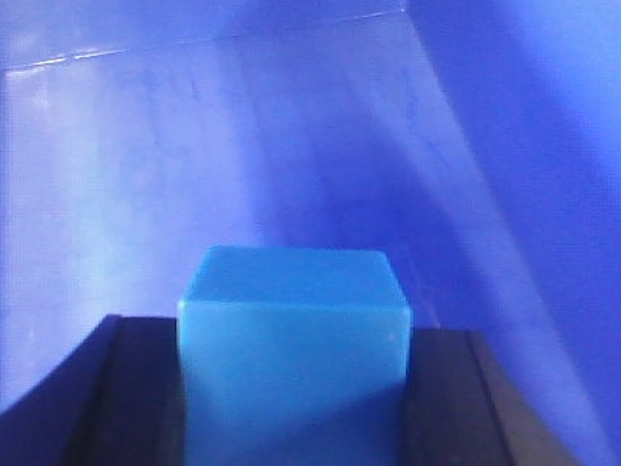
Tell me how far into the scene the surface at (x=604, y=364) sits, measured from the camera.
31.1 cm from the camera.

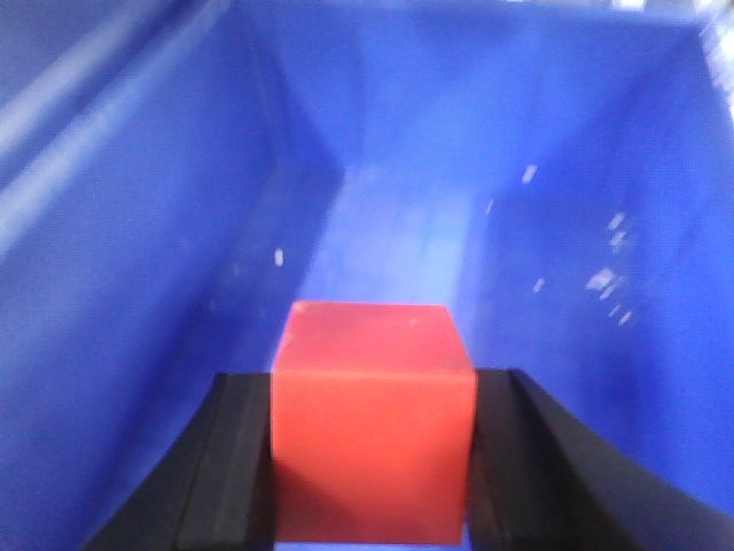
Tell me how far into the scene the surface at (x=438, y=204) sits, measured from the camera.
49.0 cm from the camera.

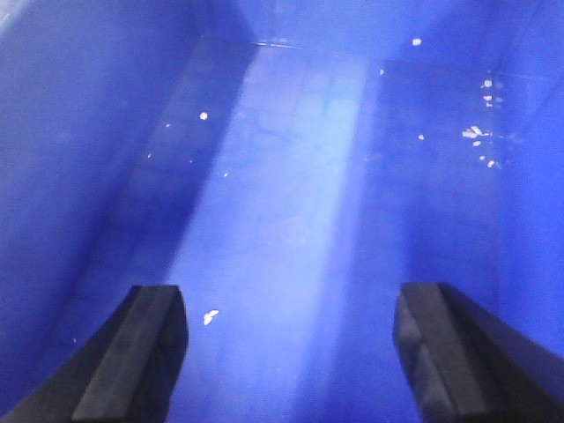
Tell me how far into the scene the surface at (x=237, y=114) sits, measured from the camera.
42.2 cm from the camera.

